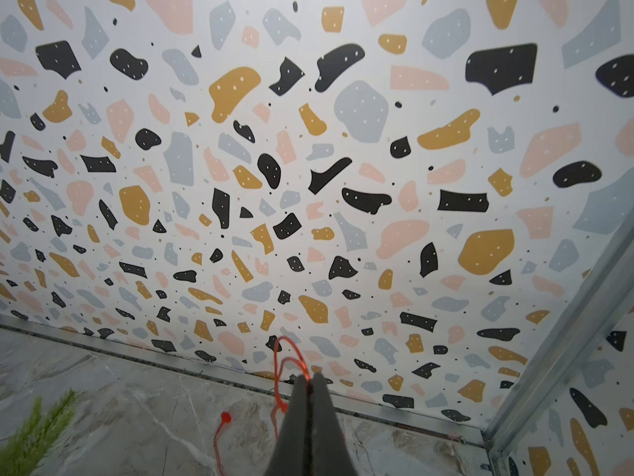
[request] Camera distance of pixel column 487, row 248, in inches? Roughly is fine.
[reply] 13 inches.
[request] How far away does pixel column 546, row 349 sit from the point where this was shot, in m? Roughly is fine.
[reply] 0.37 meters.
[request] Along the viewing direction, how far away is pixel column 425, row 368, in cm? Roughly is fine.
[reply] 45 centimeters.
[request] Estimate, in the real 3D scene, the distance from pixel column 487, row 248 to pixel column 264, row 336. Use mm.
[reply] 384 millimeters.
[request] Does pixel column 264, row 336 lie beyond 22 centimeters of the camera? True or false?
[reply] True.
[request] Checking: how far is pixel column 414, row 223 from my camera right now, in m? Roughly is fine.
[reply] 0.34 meters.
